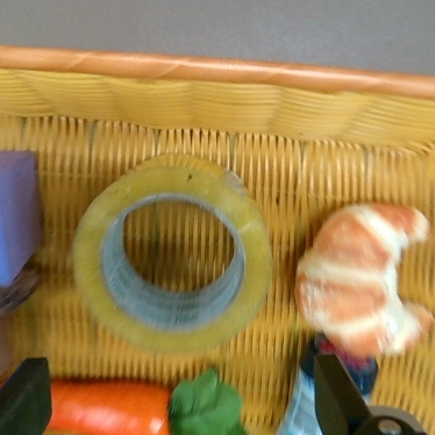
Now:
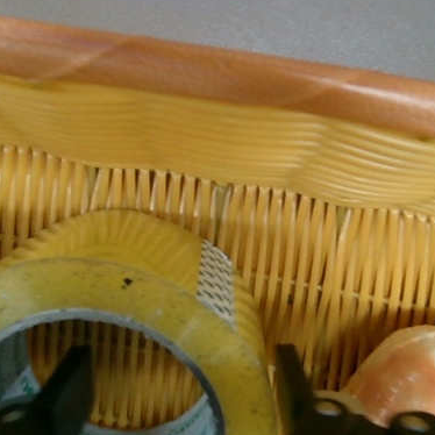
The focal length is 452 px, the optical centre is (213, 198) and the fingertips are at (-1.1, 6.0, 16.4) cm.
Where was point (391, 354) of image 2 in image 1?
[334, 219]
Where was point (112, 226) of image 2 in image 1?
[173, 158]
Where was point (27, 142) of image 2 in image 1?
[120, 117]
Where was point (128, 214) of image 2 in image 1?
[179, 155]
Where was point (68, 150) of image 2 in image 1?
[144, 119]
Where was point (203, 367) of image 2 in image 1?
[230, 221]
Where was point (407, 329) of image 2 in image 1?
[345, 207]
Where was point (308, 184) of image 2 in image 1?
[280, 128]
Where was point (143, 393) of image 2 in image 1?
[193, 269]
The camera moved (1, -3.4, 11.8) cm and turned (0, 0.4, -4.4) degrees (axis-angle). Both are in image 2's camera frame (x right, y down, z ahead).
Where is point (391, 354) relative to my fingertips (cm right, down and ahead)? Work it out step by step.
Match in image 1: (334, 219)
Lens distortion: small
Without the rotation = (334, 219) rotated by (0, -0.4, 4.4) degrees = (329, 228)
Disparity in y = 228 - 354 = -126 px
Pixels from centre = 228 - 198 = 30 px
Depth = (focal length * move down - pixels from centre * move ahead) / disparity = (452 * (-3.4) - 30 * 11.8) / (-126) = (-1536.8 - 354) / (-126) = -1890.8 / (-126) = 15.0 cm
Right of the camera = (x - centre x) * depth / focal length = (391 - 213) * 15.0 / 452 = 5.9 cm
Down from the camera = (y - centre y) * depth / focal length = (354 - 198) * 15.0 / 452 = 5.2 cm
Offset = (right, down, depth) - fingertips = (5.9, 5.2, 15.0) - (-1.1, 6.0, 16.4) = (7.0, -0.8, -1.4) cm
Between the fingers? no
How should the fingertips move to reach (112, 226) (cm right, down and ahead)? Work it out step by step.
Match in image 1: (173, 158)
Lens distortion: small
Without the rotation = (173, 158) rotated by (0, -0.4, 4.4) degrees = (173, 155)
Disparity in y = 155 - 226 = -71 px
Pixels from centre = 155 - 198 = -43 px
Depth = (focal length * move down - pixels from centre * move ahead) / disparity = (452 * (-3.4) - (-43) * 11.8) / (-71) = (-1536.8 - (-507.4)) / (-71) = -1029.4 / (-71) = 14.5 cm
Right of the camera = (x - centre x) * depth / focal length = (112 - 213) * 14.5 / 452 = -3.2 cm
Down from the camera = (y - centre y) * depth / focal length = (226 - 198) * 14.5 / 452 = 0.9 cm
Offset = (right, down, depth) - fingertips = (-3.2, 0.9, 14.5) - (-1.1, 6.0, 16.4) = (-2.1, -5.1, -1.9) cm
Between the fingers? no
